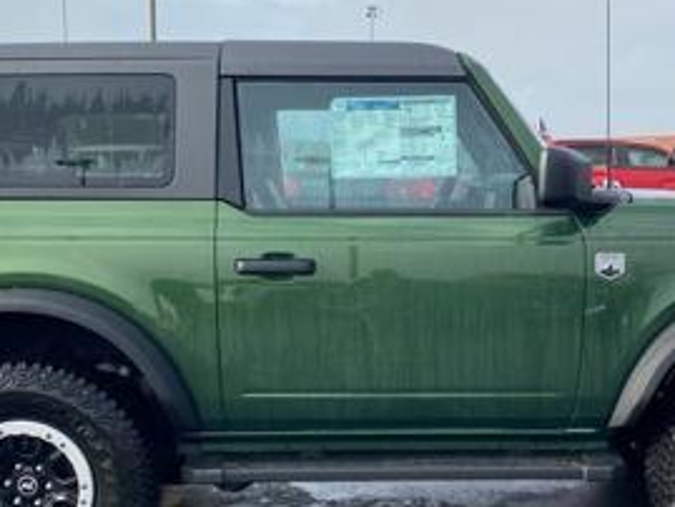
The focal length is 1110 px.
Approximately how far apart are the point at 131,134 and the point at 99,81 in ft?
0.72

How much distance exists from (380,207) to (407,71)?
1.63ft

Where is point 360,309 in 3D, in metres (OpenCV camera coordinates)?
(0.08, 0.20, 3.86)

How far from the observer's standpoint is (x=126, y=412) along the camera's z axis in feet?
13.1

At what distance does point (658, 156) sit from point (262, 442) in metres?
11.3

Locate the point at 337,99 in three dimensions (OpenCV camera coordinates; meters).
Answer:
(0.00, -0.55, 4.02)

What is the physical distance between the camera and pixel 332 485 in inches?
213

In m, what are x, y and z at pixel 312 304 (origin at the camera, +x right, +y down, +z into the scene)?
(-0.09, 0.18, 3.85)

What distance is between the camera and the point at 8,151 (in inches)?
156

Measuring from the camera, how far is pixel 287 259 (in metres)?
3.84

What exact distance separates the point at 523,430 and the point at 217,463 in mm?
1120

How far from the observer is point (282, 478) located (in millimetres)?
3931

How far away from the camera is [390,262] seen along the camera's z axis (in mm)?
3853

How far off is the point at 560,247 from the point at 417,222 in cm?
51

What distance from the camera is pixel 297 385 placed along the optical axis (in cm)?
390

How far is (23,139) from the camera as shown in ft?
13.0

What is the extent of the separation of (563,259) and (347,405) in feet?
3.01

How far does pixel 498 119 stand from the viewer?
13.1ft
